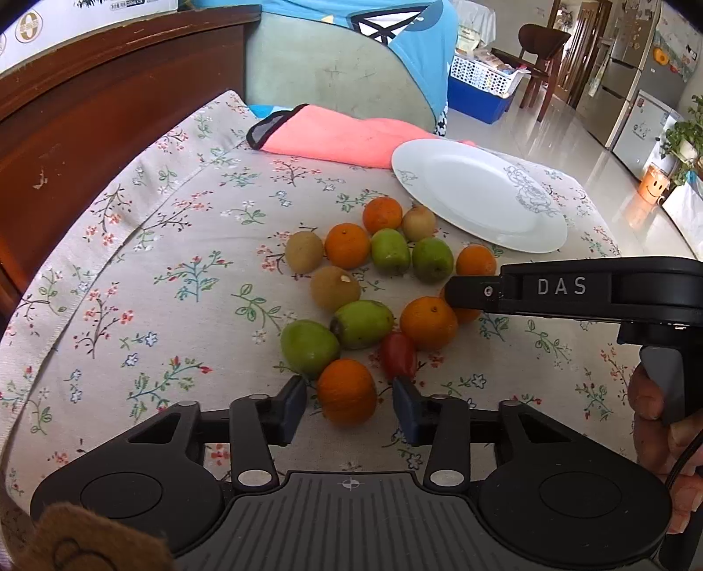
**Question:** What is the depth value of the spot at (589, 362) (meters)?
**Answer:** 0.21m

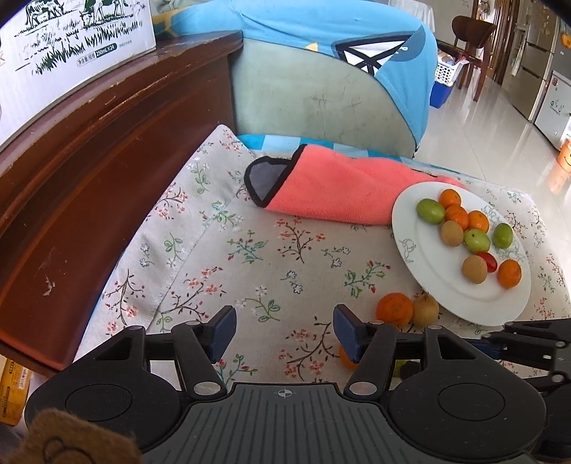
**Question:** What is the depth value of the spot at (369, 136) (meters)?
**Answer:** 0.39m

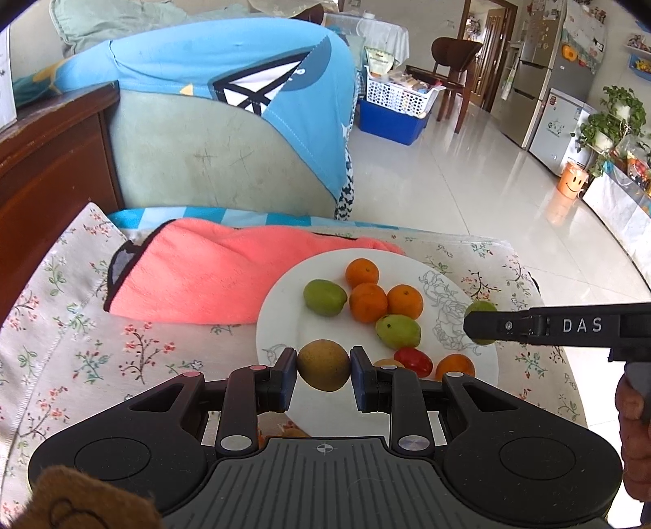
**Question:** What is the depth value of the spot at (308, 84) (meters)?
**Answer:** 0.27m

